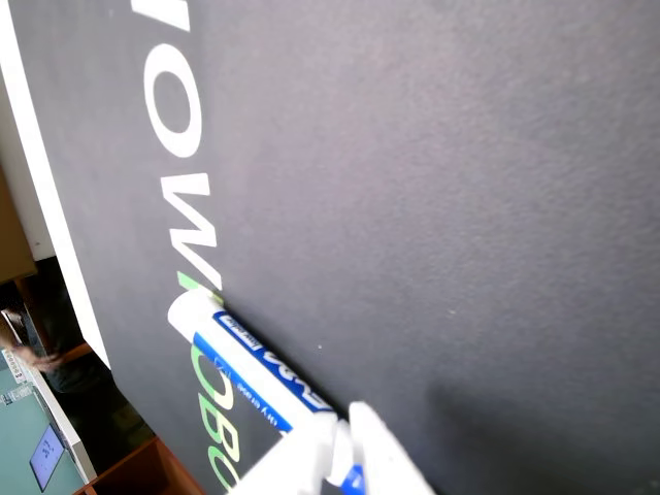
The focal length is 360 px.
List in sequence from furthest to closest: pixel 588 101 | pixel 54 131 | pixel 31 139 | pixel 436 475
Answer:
1. pixel 31 139
2. pixel 54 131
3. pixel 436 475
4. pixel 588 101

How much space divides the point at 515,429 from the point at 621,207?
54 mm

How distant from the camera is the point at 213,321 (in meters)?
0.14

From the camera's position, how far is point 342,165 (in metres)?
0.09

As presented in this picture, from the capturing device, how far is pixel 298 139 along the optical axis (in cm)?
9.7

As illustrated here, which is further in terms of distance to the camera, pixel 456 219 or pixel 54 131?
pixel 54 131

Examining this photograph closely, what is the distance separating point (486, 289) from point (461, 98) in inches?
1.51

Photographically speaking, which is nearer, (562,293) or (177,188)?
(562,293)

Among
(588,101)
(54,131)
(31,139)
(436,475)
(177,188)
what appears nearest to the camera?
(588,101)

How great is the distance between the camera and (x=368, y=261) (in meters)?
0.09

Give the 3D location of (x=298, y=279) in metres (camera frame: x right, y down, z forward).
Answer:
(-0.010, 0.009, 0.116)

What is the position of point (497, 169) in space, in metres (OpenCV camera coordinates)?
(0.032, -0.015, 0.067)

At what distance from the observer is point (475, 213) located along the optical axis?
0.07 m

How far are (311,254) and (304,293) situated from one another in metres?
0.02

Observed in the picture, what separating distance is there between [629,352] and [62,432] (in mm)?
1736

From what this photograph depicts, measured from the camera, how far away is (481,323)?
0.08 meters

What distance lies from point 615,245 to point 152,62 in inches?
5.89

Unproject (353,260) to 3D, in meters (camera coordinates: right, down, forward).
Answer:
(0.007, 0.002, 0.098)

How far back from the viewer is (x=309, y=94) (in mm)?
90

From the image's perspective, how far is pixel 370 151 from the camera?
0.08m

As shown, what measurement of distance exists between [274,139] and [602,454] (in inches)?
4.18

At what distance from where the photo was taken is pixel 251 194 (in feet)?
0.39

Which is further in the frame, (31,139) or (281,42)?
(31,139)
